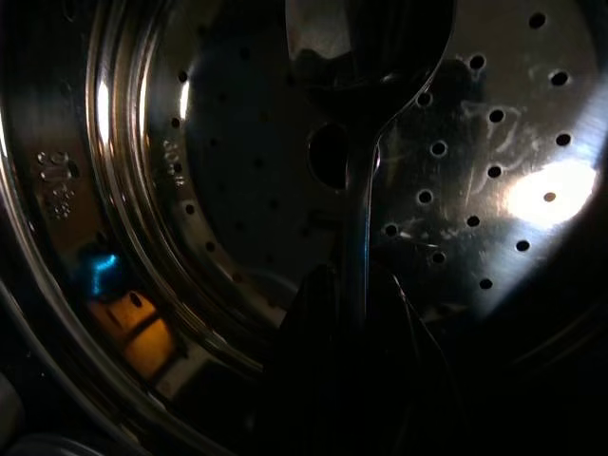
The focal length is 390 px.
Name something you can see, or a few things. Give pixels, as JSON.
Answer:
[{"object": "metal spoon", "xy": [360, 114]}]

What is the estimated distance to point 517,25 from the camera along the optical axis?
0.12 metres

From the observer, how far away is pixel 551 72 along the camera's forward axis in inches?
5.36

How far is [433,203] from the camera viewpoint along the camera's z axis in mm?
146

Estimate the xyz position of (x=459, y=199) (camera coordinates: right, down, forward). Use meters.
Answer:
(0.056, -0.010, 0.140)

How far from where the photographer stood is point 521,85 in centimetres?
13.5

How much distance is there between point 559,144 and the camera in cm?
12.9

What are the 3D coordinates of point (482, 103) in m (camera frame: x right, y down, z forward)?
(0.065, -0.046, 0.140)

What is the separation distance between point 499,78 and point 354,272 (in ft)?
0.35

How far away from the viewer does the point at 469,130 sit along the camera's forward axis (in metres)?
0.14

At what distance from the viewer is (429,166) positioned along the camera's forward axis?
5.69 inches

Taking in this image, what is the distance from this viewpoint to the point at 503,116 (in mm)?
139
